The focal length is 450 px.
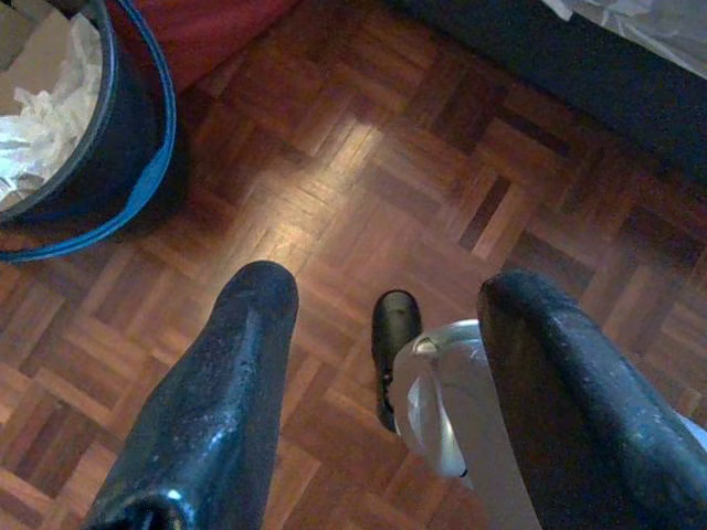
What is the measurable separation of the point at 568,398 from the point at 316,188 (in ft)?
2.057

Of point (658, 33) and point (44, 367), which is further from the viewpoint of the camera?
point (44, 367)

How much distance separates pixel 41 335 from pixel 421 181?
0.611 m

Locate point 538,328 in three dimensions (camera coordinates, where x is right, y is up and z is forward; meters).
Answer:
(0.031, -0.011, 0.074)

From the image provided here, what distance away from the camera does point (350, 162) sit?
67.2 cm

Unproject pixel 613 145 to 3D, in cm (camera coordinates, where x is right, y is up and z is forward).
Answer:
(39.7, 18.3, 67.5)

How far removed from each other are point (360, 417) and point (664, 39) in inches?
23.28

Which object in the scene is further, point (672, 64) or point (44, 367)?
point (44, 367)

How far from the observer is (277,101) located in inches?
26.65

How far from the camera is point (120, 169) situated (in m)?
0.453

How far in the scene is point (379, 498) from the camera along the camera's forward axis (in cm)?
64.1

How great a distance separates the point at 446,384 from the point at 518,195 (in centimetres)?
49.8

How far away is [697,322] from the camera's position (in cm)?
66.3

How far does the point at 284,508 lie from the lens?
2.105ft

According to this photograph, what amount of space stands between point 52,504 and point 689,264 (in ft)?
3.309

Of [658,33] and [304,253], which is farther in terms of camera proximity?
[304,253]

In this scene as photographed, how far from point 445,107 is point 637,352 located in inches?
18.55

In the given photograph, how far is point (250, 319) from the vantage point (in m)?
0.073

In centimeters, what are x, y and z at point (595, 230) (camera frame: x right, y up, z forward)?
(36.7, 5.2, 67.1)

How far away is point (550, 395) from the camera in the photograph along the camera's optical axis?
6.9 cm

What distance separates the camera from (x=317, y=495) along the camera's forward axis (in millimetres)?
643
